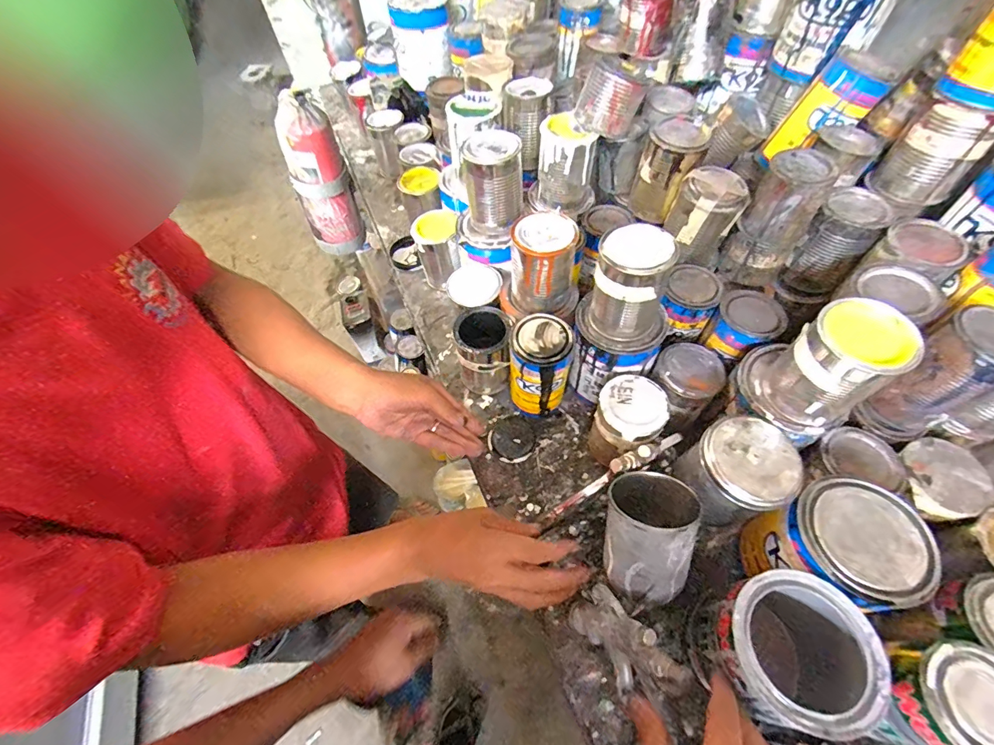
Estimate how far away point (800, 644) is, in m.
0.323
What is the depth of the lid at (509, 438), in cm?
55.9
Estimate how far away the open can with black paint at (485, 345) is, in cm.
57.7
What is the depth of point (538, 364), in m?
0.502
